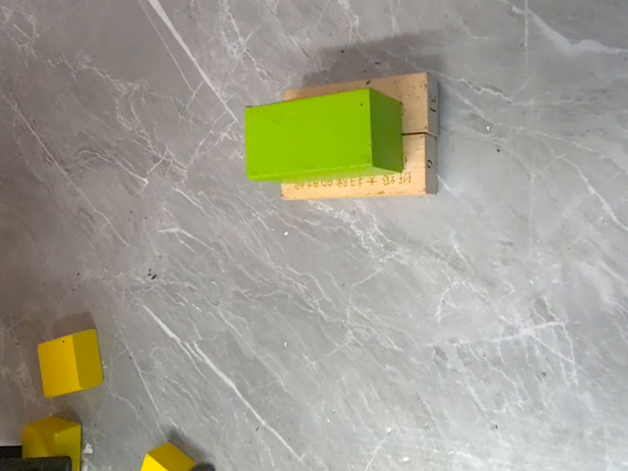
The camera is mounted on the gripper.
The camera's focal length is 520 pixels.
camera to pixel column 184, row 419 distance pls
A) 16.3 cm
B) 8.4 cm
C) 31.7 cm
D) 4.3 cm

C) 31.7 cm

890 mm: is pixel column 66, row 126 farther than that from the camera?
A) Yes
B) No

B) No

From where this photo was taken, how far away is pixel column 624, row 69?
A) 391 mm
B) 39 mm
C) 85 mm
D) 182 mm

D) 182 mm

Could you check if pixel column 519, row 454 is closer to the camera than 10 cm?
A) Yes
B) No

B) No

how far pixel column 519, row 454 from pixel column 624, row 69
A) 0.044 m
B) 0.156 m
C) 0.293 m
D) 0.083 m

B) 0.156 m

